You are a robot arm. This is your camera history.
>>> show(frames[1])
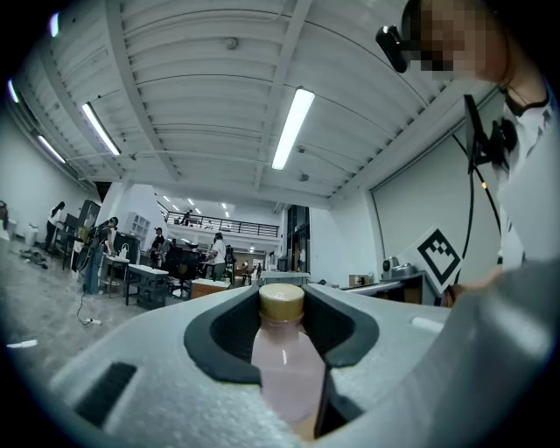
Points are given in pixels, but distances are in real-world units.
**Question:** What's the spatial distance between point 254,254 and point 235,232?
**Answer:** My estimate is 1.34 meters.

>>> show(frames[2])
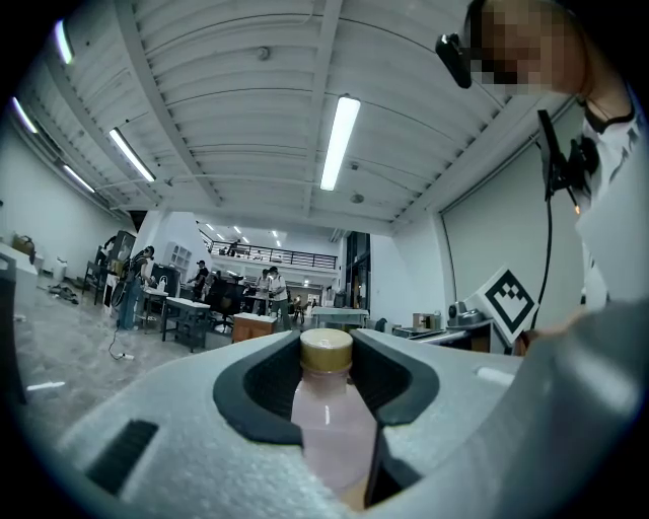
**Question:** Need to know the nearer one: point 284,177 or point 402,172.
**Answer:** Closer: point 402,172

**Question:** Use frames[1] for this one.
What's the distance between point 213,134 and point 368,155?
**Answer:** Just about 2.49 meters.

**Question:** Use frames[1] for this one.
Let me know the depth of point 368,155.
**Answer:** Close to 1.86 meters.

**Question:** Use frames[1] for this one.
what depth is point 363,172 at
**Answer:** Somewhere near 2.16 meters.

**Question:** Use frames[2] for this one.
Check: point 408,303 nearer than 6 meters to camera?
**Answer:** yes

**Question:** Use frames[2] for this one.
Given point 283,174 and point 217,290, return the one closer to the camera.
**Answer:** Point 283,174, it seems.

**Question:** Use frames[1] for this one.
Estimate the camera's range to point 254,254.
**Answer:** Depth: 5.73 meters.

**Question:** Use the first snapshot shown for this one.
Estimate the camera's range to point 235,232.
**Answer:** Somewhere near 5.14 meters.

